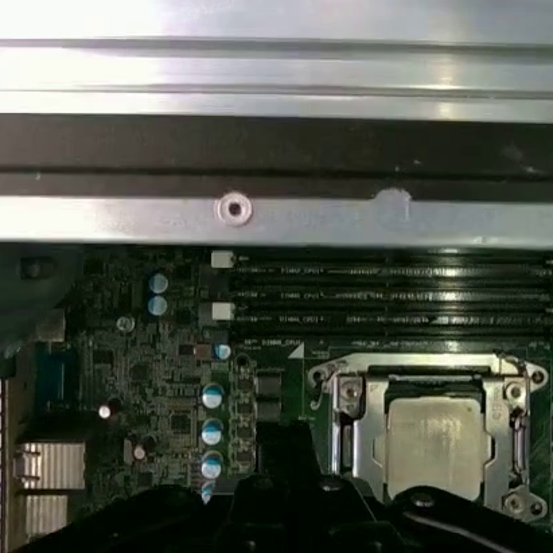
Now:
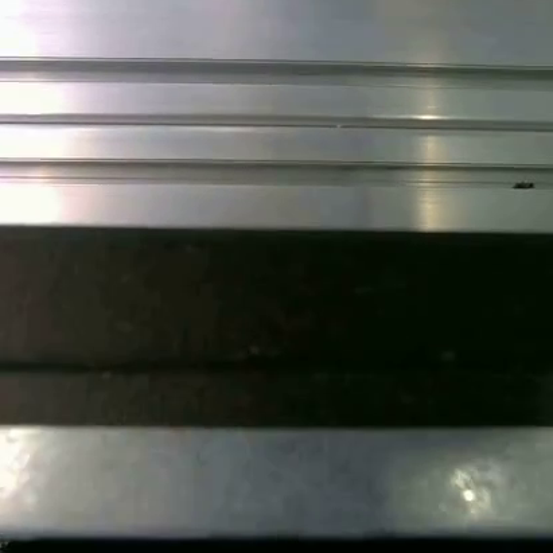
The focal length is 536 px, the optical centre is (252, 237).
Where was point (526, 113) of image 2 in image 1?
out of view
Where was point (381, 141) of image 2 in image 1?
[522, 112]
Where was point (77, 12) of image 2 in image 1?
[270, 0]
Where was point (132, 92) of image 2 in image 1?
[317, 69]
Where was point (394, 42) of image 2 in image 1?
[536, 28]
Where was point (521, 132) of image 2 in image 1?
out of view
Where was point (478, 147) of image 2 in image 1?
out of view
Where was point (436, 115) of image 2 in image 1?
out of view
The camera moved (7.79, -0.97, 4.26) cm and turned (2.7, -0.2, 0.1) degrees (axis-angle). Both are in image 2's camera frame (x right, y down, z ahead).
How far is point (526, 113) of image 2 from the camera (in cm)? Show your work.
Same point in image 1: out of view, so can't triangulate
Depth by eye ≈ 21.2 cm
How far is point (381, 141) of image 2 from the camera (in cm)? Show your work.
Same point in image 1: (522, 112)
Lens distortion: small
Corrected for the turn = (522, 112) rotated by (-2.7, 0.2, -0.1) degrees = (521, 138)
Shift in x = 521 - 381 = 140 px
Pixels from centre = 521 - 252 = 269 px
Depth = (focal length × move right - pixels from centre × move ahead) / shift = (536 × 7.79 - 269 × 4.26) / 140 = (4175.44 - 1145.94) / 140 = 3029.5 / 140 = 21.6 cm
